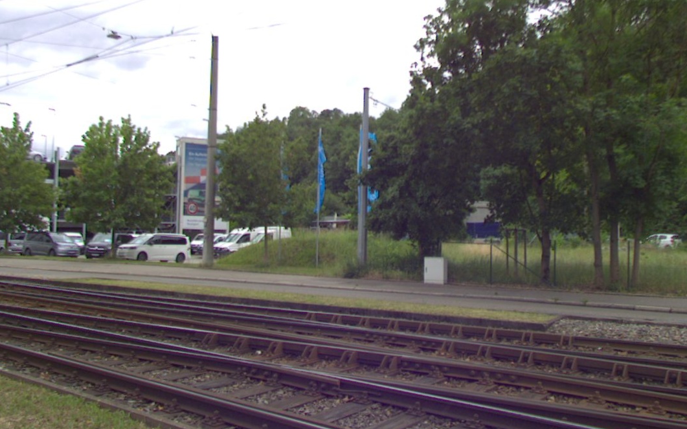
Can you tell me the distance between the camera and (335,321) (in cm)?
1221

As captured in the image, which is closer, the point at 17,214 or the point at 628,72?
the point at 628,72

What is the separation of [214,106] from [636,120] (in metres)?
20.0

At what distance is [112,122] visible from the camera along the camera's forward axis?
37951mm

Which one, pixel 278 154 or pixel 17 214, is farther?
pixel 17 214

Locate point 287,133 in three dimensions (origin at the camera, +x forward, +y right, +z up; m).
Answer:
(31.95, -2.80, 3.91)

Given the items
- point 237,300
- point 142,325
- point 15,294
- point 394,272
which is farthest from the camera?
point 394,272

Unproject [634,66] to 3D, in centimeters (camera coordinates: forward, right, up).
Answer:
(1835, 827, 406)

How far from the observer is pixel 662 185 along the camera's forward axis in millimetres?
20279

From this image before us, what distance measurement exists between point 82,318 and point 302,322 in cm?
404

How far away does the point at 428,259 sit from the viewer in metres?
23.9

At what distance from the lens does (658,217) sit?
20.6 m

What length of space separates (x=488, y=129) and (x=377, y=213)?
22.3ft

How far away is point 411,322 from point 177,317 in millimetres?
4612

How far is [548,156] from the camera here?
23621 millimetres

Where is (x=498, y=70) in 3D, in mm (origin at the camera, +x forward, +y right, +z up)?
(18411, 4431, 3985)

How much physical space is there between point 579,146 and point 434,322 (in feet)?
42.7

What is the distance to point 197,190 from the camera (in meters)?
65.2

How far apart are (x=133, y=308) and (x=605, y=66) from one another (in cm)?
1684

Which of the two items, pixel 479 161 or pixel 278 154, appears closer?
pixel 479 161

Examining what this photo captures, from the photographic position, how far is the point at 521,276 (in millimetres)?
25903

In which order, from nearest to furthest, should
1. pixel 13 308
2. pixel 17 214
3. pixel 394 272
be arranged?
1. pixel 13 308
2. pixel 394 272
3. pixel 17 214

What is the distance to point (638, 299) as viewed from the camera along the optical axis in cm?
1936
